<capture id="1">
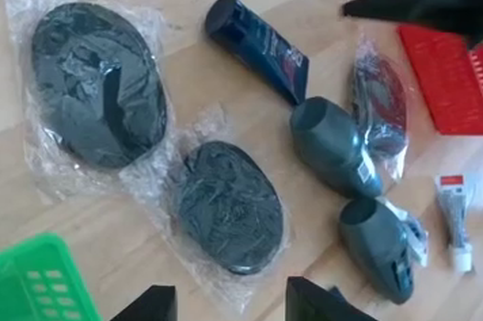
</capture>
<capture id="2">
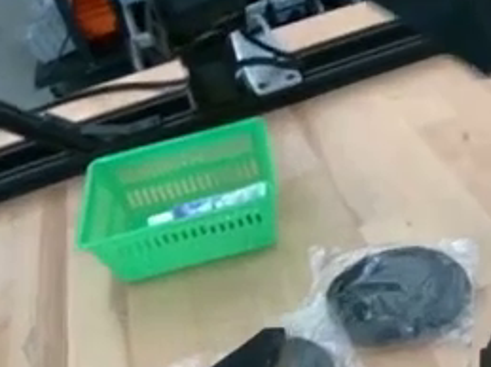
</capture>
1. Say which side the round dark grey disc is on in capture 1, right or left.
left
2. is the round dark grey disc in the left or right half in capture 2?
right
